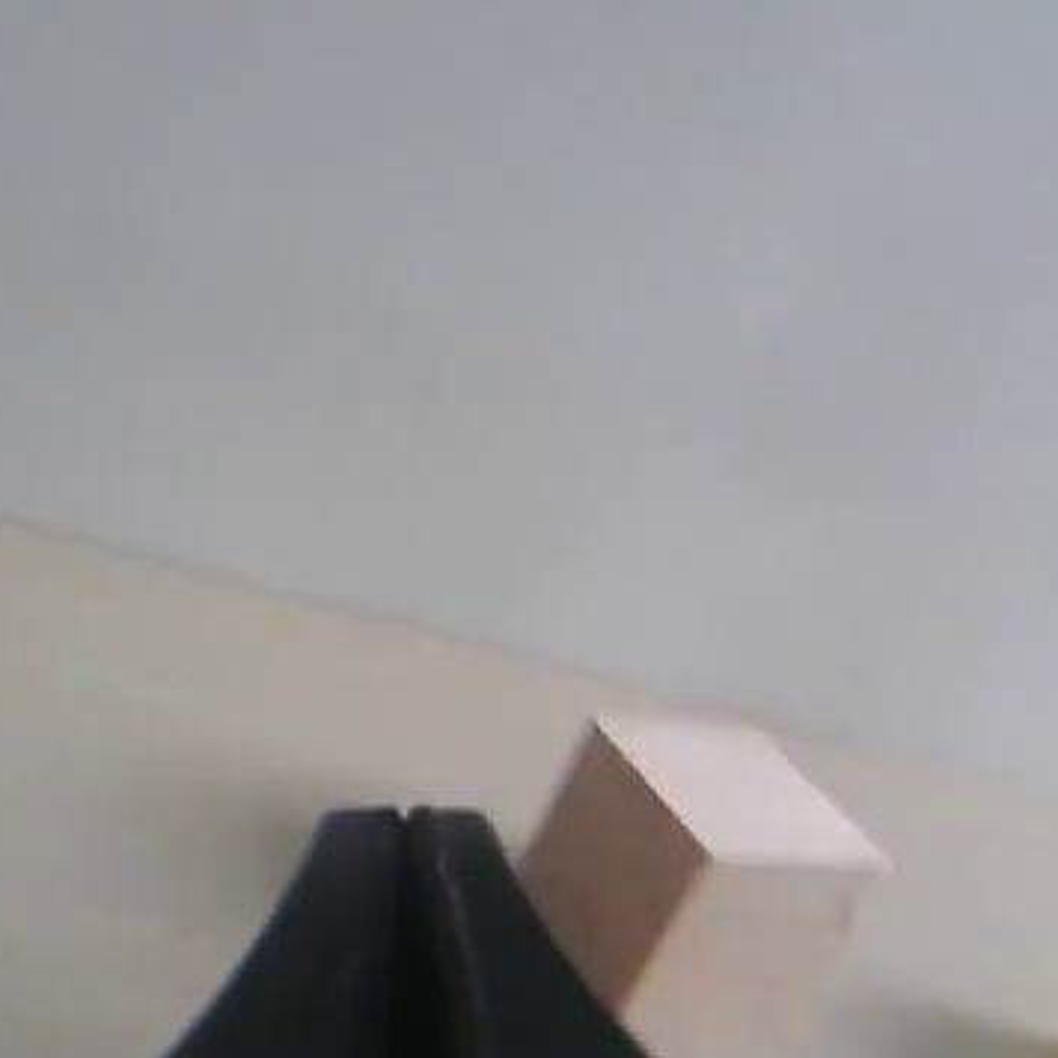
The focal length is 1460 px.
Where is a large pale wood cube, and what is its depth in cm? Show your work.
Position in the image: (687, 869)
Opposite edges: (576, 755), (804, 990)
Size in pixels = sqrt((804 - 576)^2 + (990 - 755)^2) = 327 px
Real size ≈ 11.0 cm
Depth = focal length * real size / size in pixels = 1460 * 11.0 / 327 = 49.1 cm
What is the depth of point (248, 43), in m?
0.59
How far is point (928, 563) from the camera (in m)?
0.74
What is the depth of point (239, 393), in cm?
65.9
